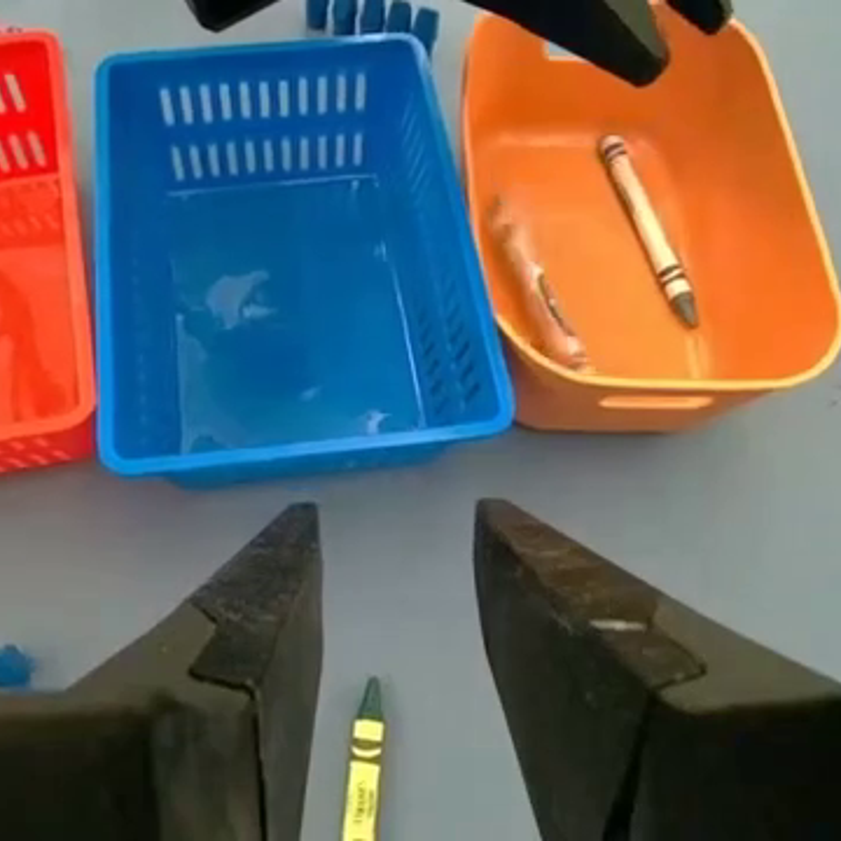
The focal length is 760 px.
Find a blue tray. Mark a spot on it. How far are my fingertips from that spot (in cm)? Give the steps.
Where the fingertips would meet: pixel (398, 550), depth ≈ 10.9 cm
Blue tray: pixel (302, 349), depth ≈ 27.5 cm
Ahead = object depth - fingertip depth = 27.5 - 10.9 = 16.6 cm
Right of the fingertips ≈ -1.8 cm
Down from the fingertips ≈ -4.4 cm
Total distance = √(ahead² + right² + down²) = √(16.6² + (-1.8)² + (-4.4)²) = 17.3 cm
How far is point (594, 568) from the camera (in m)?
0.081
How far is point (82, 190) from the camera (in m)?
0.304
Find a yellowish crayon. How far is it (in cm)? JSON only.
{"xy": [367, 727], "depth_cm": 22.0}
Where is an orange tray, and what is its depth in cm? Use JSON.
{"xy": [702, 124], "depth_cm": 28.6}
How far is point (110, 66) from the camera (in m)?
0.253
